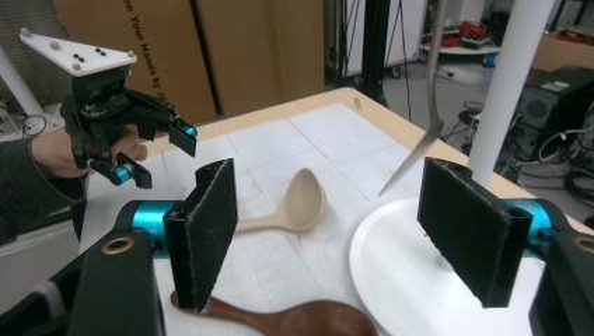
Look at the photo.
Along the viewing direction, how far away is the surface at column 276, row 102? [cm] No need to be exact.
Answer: ~209 cm
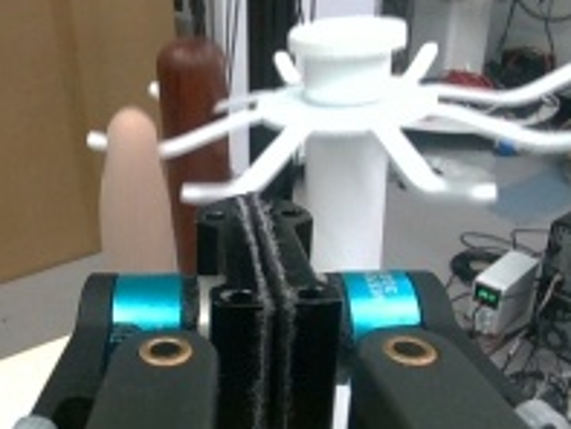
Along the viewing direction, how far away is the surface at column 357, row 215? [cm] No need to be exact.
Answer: ~15 cm
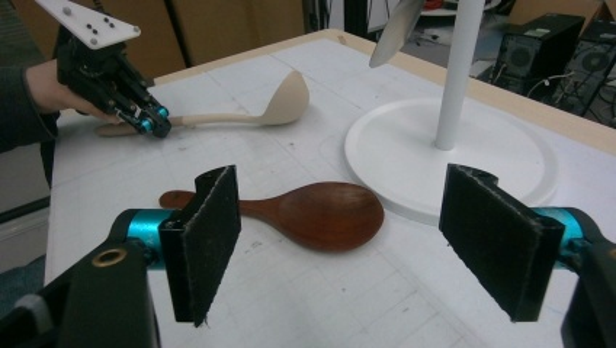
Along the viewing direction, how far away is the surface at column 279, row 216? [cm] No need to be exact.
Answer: ~27 cm
